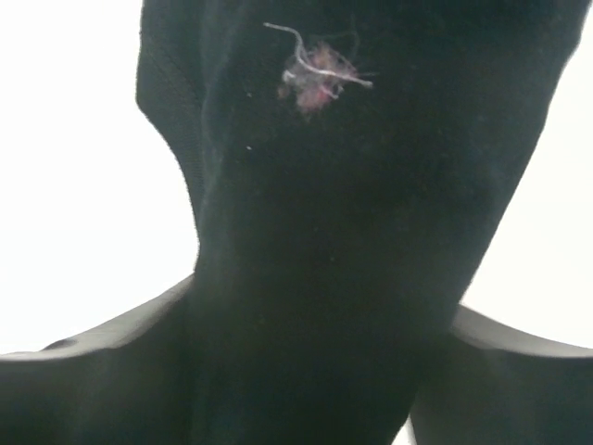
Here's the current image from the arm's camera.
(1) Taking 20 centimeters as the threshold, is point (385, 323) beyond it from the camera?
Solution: No.
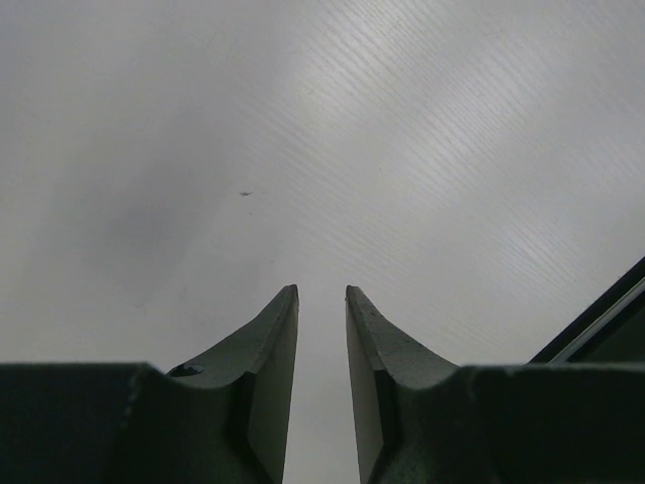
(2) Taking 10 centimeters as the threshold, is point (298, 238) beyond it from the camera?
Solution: Yes.
